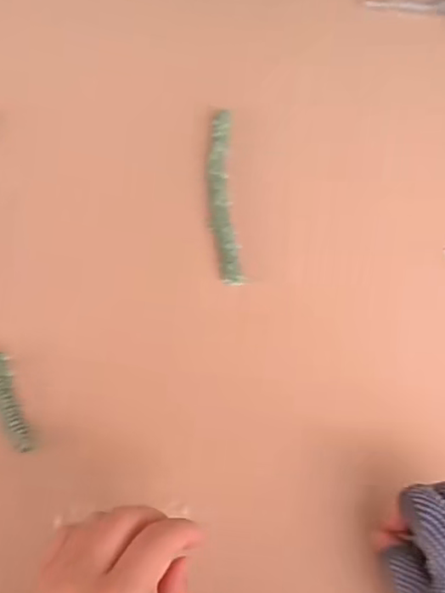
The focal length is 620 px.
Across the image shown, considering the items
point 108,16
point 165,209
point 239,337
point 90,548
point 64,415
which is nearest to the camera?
point 90,548

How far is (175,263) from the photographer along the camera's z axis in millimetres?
534

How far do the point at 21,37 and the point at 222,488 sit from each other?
1.875 feet

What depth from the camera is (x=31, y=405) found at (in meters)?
0.439

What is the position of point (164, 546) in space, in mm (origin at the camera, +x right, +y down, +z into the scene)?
(-30, 128, 305)

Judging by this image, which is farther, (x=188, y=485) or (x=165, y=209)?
(x=165, y=209)

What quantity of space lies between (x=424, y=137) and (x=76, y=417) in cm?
47.8

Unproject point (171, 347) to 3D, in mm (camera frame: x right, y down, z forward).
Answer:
(-41, 40, 484)

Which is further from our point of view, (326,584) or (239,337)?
(239,337)

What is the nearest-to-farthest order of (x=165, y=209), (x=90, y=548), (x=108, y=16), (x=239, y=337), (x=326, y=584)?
(x=90, y=548)
(x=326, y=584)
(x=239, y=337)
(x=165, y=209)
(x=108, y=16)

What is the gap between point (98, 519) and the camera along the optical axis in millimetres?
317

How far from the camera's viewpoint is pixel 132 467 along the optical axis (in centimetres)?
41.9

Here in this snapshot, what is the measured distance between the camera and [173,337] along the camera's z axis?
0.490 m

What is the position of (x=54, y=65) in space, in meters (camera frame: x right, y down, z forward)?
(-0.182, -0.248, 0.695)

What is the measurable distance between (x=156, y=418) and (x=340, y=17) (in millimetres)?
582

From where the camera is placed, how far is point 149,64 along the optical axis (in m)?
0.714

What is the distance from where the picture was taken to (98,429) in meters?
0.433

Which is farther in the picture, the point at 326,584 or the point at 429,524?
the point at 326,584

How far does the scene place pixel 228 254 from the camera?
0.536 meters

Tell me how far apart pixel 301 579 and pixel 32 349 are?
25.8 cm

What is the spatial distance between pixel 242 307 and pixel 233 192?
130 mm

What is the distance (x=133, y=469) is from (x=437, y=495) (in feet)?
0.650

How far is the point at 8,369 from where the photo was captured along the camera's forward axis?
17.89 inches
